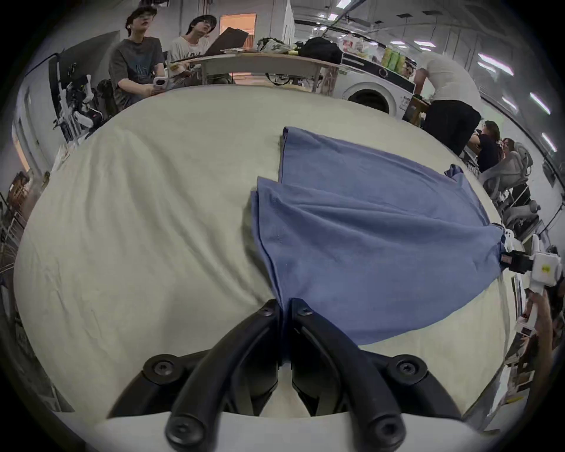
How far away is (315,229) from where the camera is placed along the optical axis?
0.149m

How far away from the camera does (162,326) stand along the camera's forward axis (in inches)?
3.85

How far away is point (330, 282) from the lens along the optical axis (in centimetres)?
13.2

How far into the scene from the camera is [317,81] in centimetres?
83.2

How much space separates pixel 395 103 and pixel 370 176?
121.0cm

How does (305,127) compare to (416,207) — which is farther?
(305,127)

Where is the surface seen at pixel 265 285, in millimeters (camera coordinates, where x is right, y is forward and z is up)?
(-14, 130, -47)

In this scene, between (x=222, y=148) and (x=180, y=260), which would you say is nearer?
(x=180, y=260)

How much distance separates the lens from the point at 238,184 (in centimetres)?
18.6

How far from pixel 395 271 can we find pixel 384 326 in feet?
0.187

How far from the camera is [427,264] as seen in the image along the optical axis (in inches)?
5.89

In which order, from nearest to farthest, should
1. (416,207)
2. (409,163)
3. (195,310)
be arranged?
1. (195,310)
2. (416,207)
3. (409,163)

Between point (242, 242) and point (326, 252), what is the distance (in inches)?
2.99

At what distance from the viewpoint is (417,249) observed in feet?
0.519

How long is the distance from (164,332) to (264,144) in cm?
26.9

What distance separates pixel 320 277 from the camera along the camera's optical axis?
133mm

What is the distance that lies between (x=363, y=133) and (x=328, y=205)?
313 mm

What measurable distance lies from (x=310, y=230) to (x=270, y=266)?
4.8cm

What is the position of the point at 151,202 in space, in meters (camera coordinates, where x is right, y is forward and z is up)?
(-0.154, 0.157, 0.029)

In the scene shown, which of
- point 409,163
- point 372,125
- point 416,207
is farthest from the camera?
point 372,125

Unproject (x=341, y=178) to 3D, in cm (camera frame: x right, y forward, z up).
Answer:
(7.5, 20.1, 6.2)

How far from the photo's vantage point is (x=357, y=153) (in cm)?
25.1

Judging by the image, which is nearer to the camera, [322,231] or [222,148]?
[322,231]
